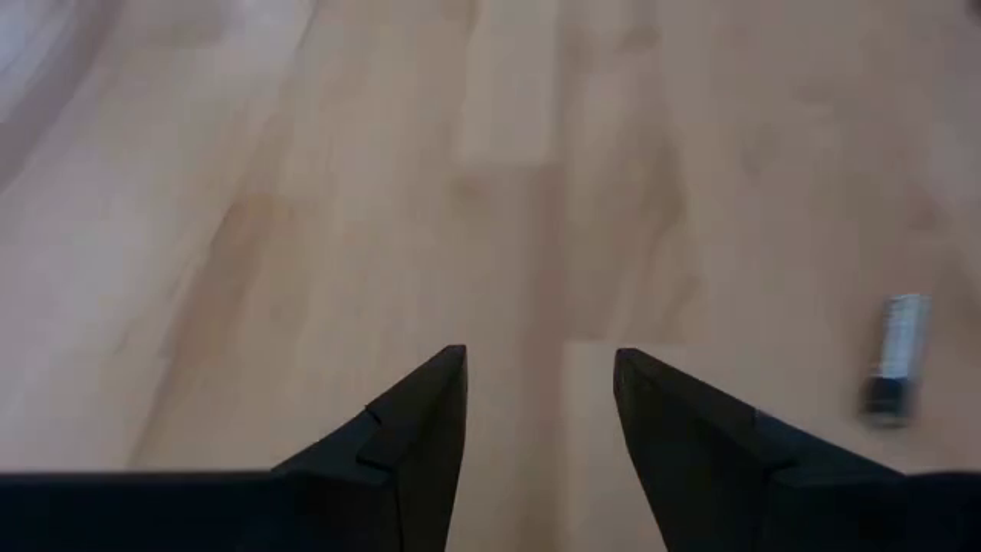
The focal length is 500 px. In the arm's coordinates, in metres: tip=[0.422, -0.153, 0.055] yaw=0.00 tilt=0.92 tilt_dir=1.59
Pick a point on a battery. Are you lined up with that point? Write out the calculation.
Battery: at (897, 356)
Spot straight below the gripper: (532, 432)
Offset right in the image ≈ 0.116 m
Offset up in the image ≈ 0.020 m
Image right, in the arm's axes = (cos(yaw), sin(yaw)) = (cos(0.00), sin(0.00)) = (1.000, 0.000)
Image up, in the arm's axes = (-sin(yaw), cos(yaw)) = (0.000, 1.000)
Move = offset right × image right + offset up × image up = 0.116 × (1.000, 0.000) + 0.020 × (0.000, 1.000) = (0.116, 0.020) m
Goal = tip + move = (0.422, -0.153) + (0.116, 0.020) = (0.538, -0.133) m
Distance to move = √(0.116² + 0.020²) = 0.118 m
Lined up (within 0.02 m)? 0.118 ≥ 0.02, so no
